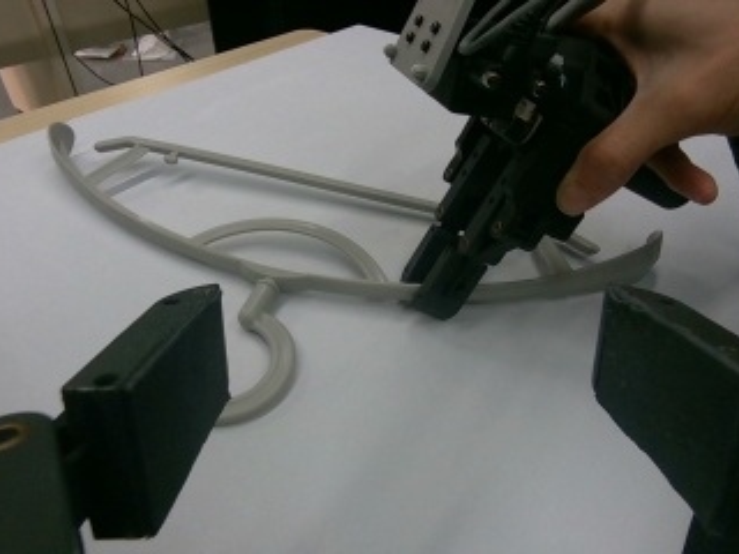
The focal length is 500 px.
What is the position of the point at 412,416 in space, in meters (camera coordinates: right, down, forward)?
(0.019, 0.062, 0.223)

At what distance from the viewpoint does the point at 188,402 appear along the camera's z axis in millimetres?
82

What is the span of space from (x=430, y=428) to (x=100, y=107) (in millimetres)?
461

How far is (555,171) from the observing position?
20.5cm

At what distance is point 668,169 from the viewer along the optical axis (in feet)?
0.768

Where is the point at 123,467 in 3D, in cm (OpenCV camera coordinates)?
(-3.3, 2.6, 6.8)

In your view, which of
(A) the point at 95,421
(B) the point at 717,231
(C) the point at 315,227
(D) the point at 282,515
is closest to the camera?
(A) the point at 95,421

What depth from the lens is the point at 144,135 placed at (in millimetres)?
412

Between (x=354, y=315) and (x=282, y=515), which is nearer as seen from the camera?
(x=282, y=515)

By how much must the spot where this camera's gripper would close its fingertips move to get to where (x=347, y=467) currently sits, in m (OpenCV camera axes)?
(-0.019, 0.070, 0.090)

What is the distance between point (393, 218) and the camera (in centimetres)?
33.8

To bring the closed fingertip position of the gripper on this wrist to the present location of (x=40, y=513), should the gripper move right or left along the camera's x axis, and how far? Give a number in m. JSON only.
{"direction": "left", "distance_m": 0.043}

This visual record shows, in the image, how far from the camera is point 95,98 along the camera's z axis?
0.509 metres

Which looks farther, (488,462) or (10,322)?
(10,322)

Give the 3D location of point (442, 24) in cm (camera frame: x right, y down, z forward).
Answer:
(2.7, -9.4, 18.4)

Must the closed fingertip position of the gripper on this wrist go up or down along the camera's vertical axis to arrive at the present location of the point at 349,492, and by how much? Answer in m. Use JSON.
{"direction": "down", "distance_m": 0.077}

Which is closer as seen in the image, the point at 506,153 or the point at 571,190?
the point at 571,190

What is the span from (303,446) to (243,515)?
35 millimetres

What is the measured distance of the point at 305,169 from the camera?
1.255ft

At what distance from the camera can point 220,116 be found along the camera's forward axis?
0.444 meters

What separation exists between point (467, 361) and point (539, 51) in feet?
0.465

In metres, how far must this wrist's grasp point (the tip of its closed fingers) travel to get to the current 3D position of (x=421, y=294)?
0.143

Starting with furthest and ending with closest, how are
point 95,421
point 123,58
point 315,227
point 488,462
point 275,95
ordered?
1. point 123,58
2. point 275,95
3. point 315,227
4. point 488,462
5. point 95,421

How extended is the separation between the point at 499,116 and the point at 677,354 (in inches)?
6.04

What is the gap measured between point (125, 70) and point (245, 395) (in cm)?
225.9

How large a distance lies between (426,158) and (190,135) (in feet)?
0.643

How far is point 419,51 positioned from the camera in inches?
7.61
